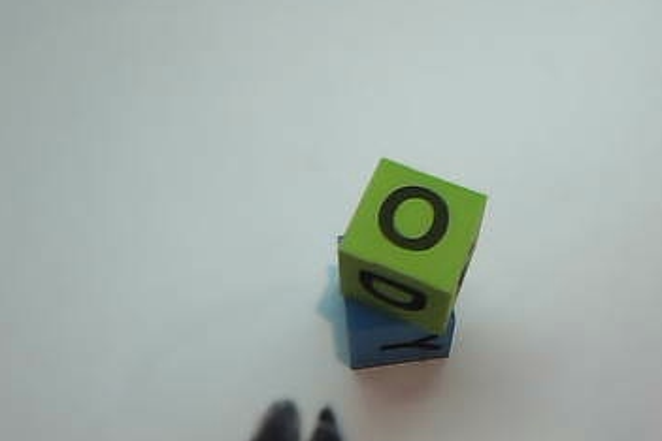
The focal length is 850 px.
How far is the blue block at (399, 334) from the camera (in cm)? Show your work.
True size ≈ 5.3 cm
Opposite edges: (347, 334), (453, 334)
Apparent size = 453 - 347 = 106 px
Depth = focal length * true size / apparent size = 850 * 5.3 / 106 = 42.5 cm
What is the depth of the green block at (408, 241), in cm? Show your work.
True size ≈ 6.5 cm
Opposite edges: (383, 312), (433, 177)
Apparent size = sqrt((433 - 383)^2 + (312 - 177)^2) = 144 px
Depth = focal length * true size / apparent size = 850 * 6.5 / 144 = 38.4 cm
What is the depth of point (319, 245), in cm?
46.8
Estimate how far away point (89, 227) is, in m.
0.473
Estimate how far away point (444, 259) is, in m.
0.355
